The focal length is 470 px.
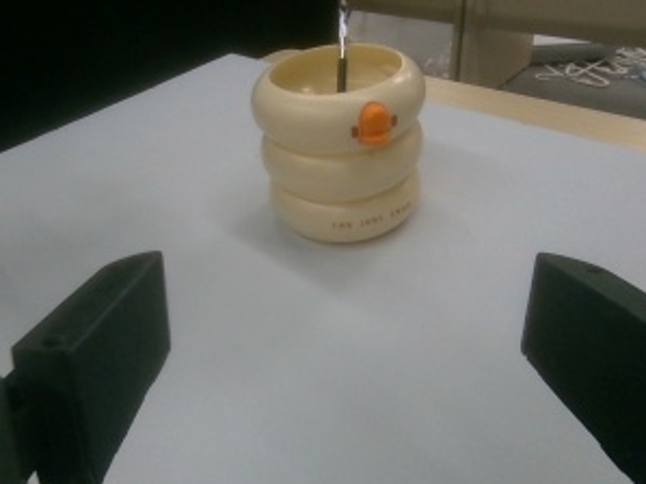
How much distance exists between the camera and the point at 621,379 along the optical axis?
0.252 ft

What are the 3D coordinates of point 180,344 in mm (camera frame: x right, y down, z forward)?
(-78, 56, 253)

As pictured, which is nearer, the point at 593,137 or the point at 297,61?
the point at 297,61

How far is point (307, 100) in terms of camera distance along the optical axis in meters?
0.246

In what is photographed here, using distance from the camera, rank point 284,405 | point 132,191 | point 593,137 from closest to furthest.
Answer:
1. point 284,405
2. point 132,191
3. point 593,137

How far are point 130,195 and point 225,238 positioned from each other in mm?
112

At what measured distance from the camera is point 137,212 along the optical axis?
35.6cm

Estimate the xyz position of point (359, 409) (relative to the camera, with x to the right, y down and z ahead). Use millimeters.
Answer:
(17, 77, 216)

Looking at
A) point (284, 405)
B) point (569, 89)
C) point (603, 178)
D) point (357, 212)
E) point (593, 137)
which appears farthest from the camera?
point (569, 89)

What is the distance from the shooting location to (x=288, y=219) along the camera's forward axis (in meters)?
0.307

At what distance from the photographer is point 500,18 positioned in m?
1.595

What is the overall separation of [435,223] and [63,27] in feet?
1.935

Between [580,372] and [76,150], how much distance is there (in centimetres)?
48.0

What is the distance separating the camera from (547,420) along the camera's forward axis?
8.08 inches

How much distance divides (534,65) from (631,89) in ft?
1.364

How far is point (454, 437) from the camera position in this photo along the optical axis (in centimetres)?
20.2

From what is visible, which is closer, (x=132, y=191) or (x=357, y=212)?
(x=357, y=212)

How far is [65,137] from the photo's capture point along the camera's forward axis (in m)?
0.476

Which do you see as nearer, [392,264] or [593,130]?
[392,264]

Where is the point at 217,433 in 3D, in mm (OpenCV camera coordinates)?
(-49, 88, 212)

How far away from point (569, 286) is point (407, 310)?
17.3 cm

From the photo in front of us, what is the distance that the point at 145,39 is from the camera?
2.387ft

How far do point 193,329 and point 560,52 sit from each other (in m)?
2.427
